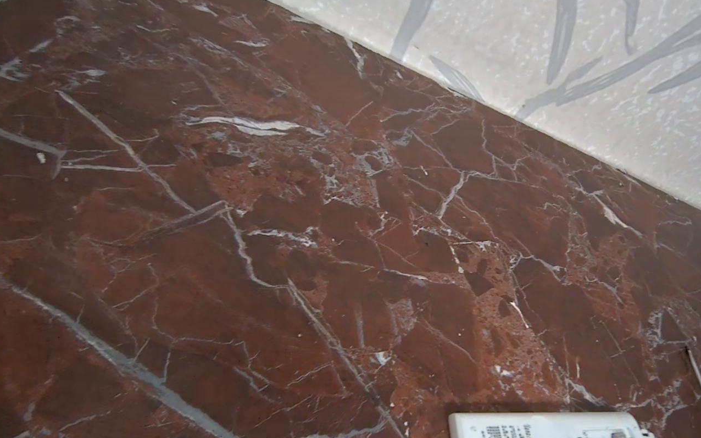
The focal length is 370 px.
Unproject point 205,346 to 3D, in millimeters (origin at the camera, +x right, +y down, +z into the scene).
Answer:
(-96, 80, 245)

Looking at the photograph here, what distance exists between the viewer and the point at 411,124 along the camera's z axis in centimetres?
43.6

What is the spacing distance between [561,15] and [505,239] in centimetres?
27.5

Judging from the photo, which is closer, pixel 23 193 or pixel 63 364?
pixel 63 364

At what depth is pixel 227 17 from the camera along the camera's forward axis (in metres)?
0.428

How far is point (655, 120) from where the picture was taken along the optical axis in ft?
1.737

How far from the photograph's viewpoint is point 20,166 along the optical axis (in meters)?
0.273

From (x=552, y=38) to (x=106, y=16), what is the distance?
0.496 m

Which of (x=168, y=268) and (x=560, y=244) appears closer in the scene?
(x=168, y=268)

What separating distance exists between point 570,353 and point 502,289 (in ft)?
0.282

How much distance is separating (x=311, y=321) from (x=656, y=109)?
568 millimetres

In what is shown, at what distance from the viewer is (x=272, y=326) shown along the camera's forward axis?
0.872 feet

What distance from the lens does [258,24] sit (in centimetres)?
43.9

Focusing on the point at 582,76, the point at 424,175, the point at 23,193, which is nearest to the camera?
the point at 23,193

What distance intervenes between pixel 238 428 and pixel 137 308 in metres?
0.099

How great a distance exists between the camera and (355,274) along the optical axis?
12.17 inches

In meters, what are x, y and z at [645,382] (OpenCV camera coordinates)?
(0.304, 0.157, 0.350)

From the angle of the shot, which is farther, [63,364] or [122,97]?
[122,97]

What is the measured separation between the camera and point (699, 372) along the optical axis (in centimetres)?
38.1

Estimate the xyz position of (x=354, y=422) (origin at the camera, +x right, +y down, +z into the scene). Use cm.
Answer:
(0.3, 13.4, 24.7)

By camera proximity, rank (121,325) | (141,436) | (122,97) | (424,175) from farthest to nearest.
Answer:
(424,175), (122,97), (121,325), (141,436)

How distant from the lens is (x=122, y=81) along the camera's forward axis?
1.112ft

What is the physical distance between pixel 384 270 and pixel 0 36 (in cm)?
35.4
